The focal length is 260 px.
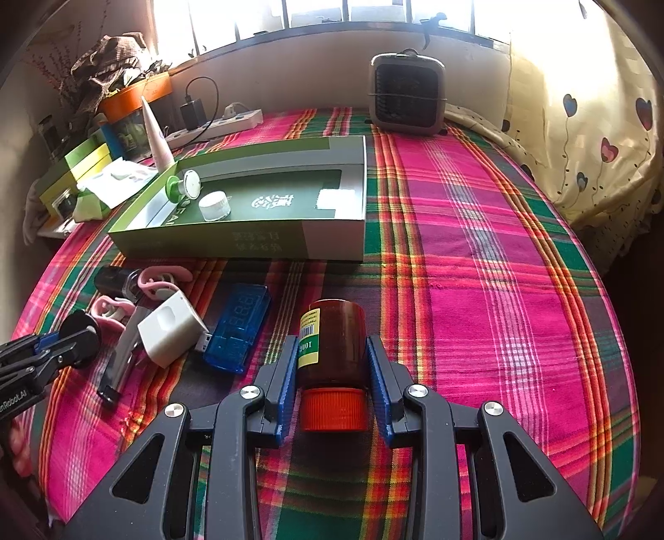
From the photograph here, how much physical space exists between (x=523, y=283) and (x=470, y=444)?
137 mm

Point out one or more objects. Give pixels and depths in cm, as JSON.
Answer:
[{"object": "orange cap", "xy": [335, 410], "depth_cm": 8.7}]

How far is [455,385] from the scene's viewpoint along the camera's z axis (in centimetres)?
11.3

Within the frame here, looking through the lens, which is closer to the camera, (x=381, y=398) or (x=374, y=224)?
(x=381, y=398)

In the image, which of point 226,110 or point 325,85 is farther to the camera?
point 325,85

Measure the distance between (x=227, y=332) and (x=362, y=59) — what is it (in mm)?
589

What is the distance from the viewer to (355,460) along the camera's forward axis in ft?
0.313

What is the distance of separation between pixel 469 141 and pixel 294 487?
0.476m

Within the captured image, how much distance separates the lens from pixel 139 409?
110 mm

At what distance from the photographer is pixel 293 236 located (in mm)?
161

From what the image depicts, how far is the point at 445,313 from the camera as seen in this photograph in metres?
0.141

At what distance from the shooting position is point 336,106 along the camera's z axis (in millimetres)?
491

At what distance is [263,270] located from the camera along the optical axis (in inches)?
6.87

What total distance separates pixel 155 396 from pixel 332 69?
0.636m

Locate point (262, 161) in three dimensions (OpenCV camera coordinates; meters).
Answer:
(-0.078, -0.134, 0.265)

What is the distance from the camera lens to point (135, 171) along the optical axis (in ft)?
1.073

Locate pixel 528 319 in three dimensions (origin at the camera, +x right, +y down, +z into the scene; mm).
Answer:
(130, 26, 129)

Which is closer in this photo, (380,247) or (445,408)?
(445,408)
